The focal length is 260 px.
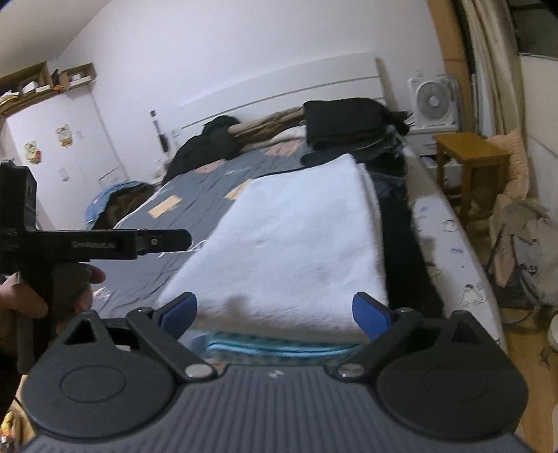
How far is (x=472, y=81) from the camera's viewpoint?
40.03 inches

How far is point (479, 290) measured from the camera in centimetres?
38.8

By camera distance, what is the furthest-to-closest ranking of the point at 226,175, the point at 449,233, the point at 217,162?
the point at 217,162
the point at 226,175
the point at 449,233

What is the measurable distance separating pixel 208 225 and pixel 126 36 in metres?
2.32

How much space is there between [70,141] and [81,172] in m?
0.36

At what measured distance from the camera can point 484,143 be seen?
848 millimetres

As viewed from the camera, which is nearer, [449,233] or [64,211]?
[449,233]

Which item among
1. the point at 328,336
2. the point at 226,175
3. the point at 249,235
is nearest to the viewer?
the point at 328,336

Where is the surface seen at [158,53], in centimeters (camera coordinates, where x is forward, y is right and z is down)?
(172.8, -105.3, -160.5)

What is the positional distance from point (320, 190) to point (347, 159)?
0.262 feet

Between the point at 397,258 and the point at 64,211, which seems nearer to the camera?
the point at 397,258

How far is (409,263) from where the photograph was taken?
422mm

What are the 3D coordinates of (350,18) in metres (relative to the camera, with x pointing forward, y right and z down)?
(1.293, 0.519, -1.500)

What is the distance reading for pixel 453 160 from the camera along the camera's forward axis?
4.046 ft

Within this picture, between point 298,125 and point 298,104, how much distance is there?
0.24m

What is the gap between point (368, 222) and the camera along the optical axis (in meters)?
0.26

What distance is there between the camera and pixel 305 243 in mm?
259

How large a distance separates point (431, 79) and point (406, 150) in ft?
2.26

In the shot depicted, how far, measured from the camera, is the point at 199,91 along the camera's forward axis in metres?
1.89

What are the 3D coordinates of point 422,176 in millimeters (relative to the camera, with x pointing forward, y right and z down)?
(824, 536, -207)

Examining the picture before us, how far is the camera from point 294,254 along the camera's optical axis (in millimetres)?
247

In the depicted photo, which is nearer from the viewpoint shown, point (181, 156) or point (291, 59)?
point (291, 59)

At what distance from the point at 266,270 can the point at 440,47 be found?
1.89 metres
